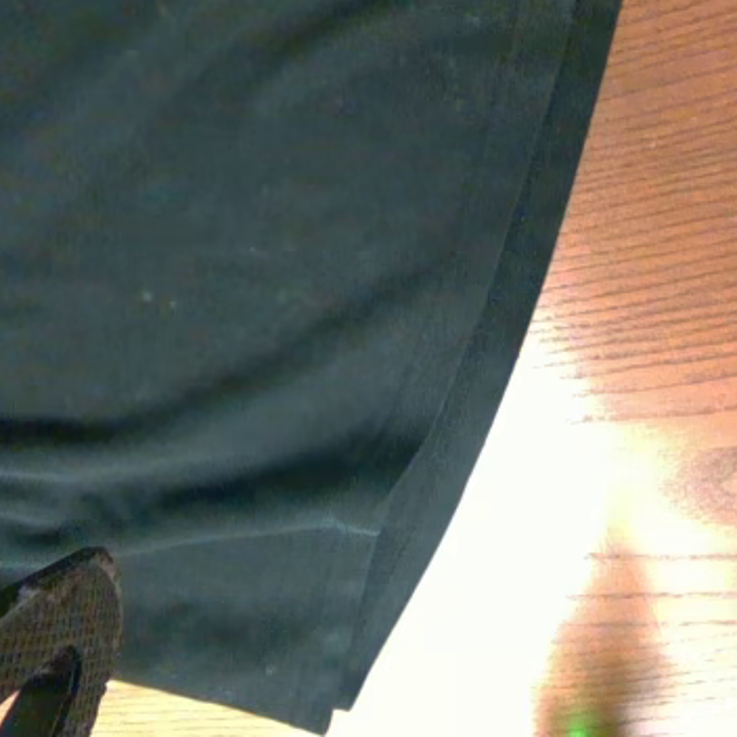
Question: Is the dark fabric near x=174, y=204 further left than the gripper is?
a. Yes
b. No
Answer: a

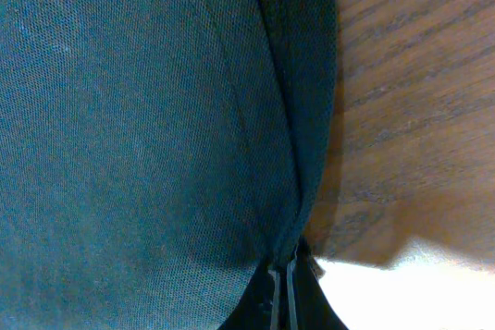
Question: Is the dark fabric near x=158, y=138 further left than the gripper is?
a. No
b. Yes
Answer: b

